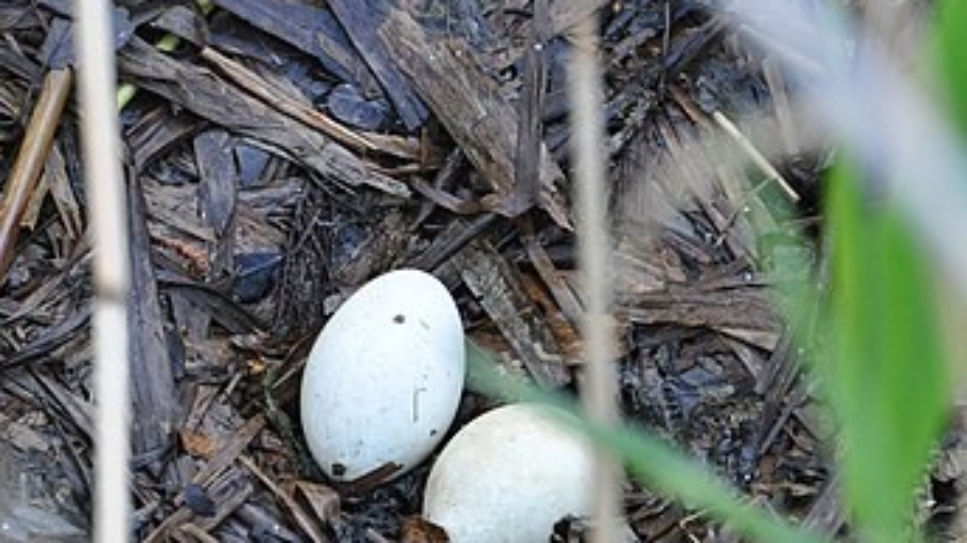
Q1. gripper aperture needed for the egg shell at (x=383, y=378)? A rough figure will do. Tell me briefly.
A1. About 35 millimetres.

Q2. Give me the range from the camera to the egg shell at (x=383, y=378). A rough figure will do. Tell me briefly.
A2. Maybe 652 millimetres.

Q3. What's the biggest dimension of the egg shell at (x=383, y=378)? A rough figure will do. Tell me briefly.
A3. around 50 millimetres

